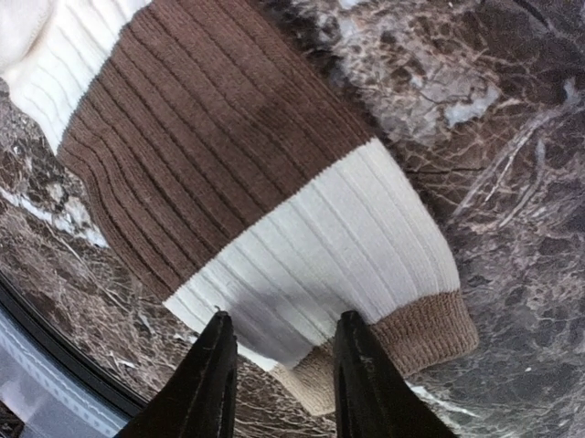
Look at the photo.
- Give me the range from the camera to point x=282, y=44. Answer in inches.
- 2.5 in.
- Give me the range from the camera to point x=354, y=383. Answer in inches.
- 2.4 in.
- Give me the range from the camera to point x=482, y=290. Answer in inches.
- 3.1 in.
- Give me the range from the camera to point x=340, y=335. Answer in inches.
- 3.1 in.
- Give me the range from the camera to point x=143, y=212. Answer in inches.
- 3.3 in.
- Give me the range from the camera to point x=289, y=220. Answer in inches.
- 3.1 in.
